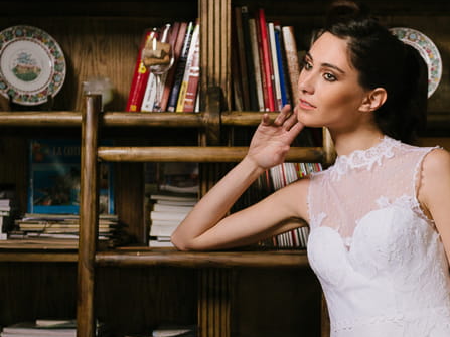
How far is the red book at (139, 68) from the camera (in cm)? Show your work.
Endpoints: (150, 31), (131, 112)
True size ≈ 22.5 cm
Apparent size = √((150 − 131)² + (112 − 31)²) = 83 px
Focal length ≈ 780 px
Distance = focal length × true size / apparent size = 780 × 22.5 / 83 = 211.4 cm
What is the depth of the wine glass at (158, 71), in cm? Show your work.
Endpoints: (156, 32), (156, 110)
True size ≈ 20.5 cm
Apparent size = 110 − 32 = 78 px
Distance = focal length × true size / apparent size = 780 × 20.5 / 78 = 205.0 cm
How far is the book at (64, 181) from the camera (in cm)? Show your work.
Endpoints: (28, 176), (112, 176)
True size ≈ 24.9 cm
Apparent size = 112 − 28 = 84 px
Distance = focal length × true size / apparent size = 780 × 24.9 / 84 = 231.2 cm
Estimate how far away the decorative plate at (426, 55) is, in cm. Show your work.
Endpoints: (394, 27), (432, 96)
True size ≈ 22.4 cm
Apparent size = √((432 − 394)² + (96 − 27)²) = 79 px
Distance = focal length × true size / apparent size = 780 × 22.4 / 79 = 221.2 cm
